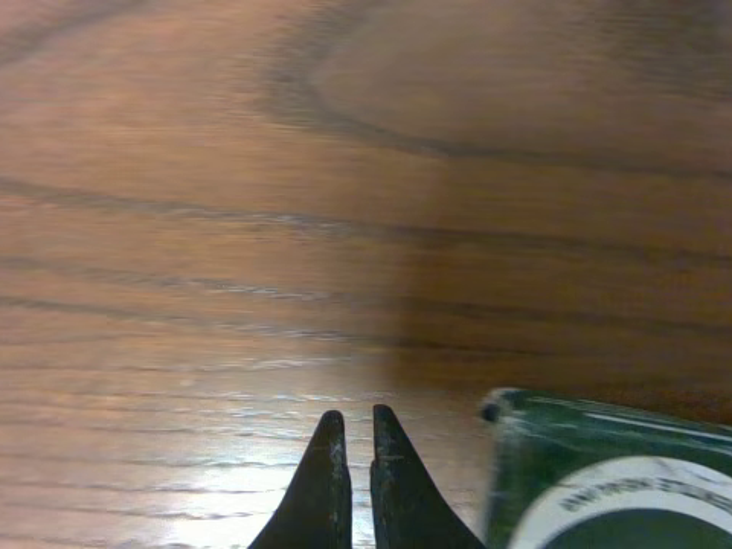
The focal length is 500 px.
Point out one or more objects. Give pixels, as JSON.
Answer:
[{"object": "round white label", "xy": [656, 481]}]

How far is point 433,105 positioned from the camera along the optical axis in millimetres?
126

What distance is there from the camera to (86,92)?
5.36 inches

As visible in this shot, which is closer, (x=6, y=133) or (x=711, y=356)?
(x=711, y=356)

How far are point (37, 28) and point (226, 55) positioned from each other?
0.059m

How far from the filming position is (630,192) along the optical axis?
0.396 feet

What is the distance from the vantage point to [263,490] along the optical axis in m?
0.130

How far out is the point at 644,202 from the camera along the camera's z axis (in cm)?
12.0

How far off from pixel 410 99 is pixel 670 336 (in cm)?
8.5

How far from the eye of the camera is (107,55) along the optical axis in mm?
136

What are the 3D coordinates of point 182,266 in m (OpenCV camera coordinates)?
(-0.050, -0.002, 0.133)

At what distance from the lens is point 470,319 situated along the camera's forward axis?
0.125m

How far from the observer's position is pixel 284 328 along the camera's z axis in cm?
13.0

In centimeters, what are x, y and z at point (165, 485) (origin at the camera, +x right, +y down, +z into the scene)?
(-5.5, 5.8, 13.3)

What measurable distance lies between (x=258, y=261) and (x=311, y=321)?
2.1 centimetres

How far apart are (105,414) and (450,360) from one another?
0.096m
